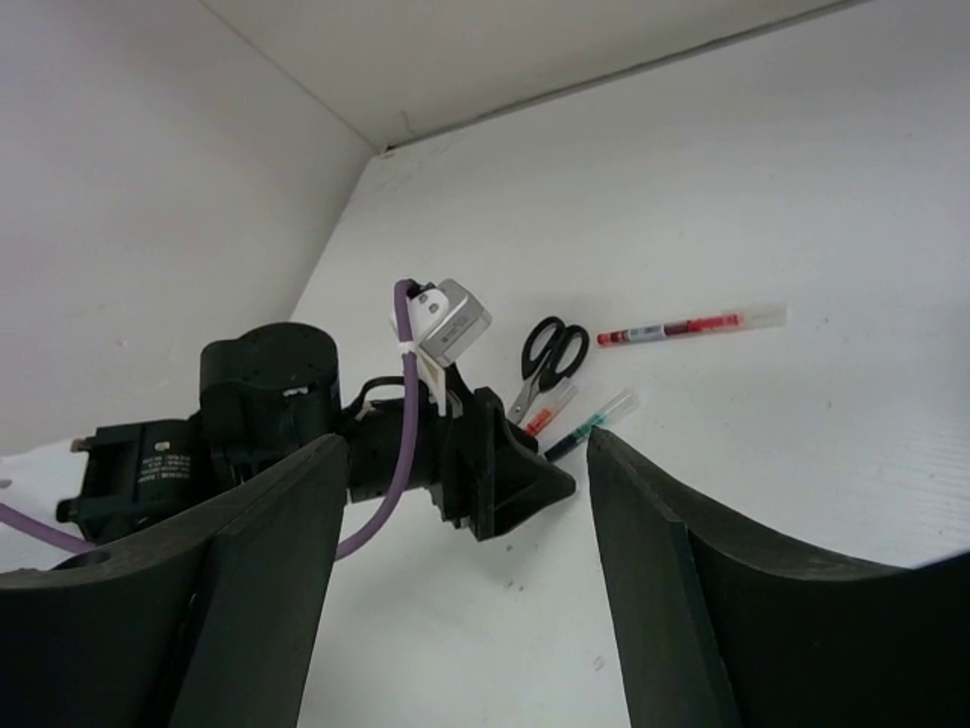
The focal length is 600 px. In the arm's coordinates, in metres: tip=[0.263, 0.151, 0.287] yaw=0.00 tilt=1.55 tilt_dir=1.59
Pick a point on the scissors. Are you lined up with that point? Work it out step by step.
Scissors: at (543, 372)
Spot straight below the gripper: (786, 646)
Error right in the picture ≈ -0.124 m
Error up in the picture ≈ 0.229 m
Picture right, in the arm's axes = (cos(yaw), sin(yaw)) = (cos(0.00), sin(0.00)) = (1.000, 0.000)
Picture up, in the arm's axes = (-sin(yaw), cos(yaw)) = (0.000, 1.000)
Move = error right * picture right + error up * picture up = -0.124 * (1.000, 0.000) + 0.229 * (0.000, 1.000) = (-0.124, 0.229) m
New position = tip + move = (0.263, 0.151) + (-0.124, 0.229) = (0.139, 0.380) m
Distance to move = sqrt((-0.124)^2 + 0.229^2) = 0.260 m
Lined up (within 0.02 m)? 0.260 >= 0.02, so no
